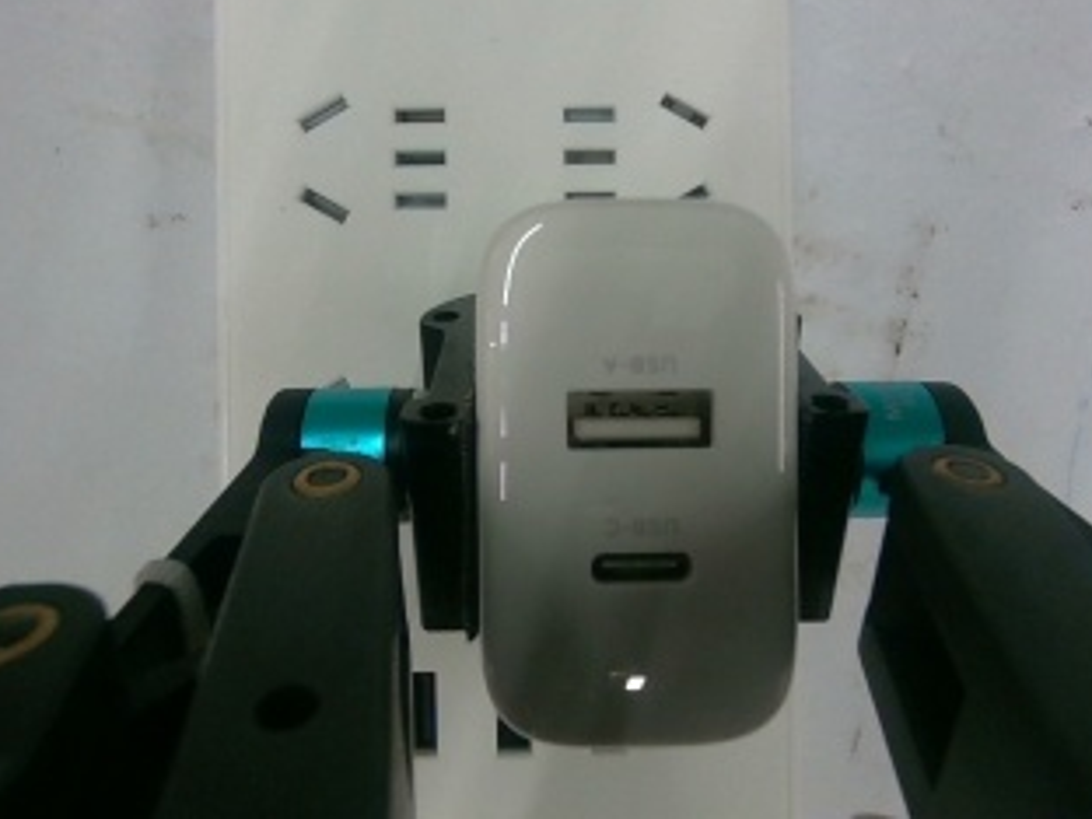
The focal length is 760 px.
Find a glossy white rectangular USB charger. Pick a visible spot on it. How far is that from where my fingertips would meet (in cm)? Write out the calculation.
Where the fingertips would meet: at (601, 442), depth: about 11.2 cm
Glossy white rectangular USB charger: at (638, 481), depth: about 7.4 cm
Ahead = object depth - fingertip depth = 7.4 - 11.2 = -3.8 cm
Right of the fingertips: about 0.1 cm
Down from the fingertips: about 0.2 cm
Straight-line distance = sqrt(ahead^2 + right^2 + down^2) = sqrt((-3.8)^2 + 0.1^2 + 0.2^2) = 3.8 cm
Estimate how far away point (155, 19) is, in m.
0.141
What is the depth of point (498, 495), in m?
0.076
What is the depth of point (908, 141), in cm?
14.5
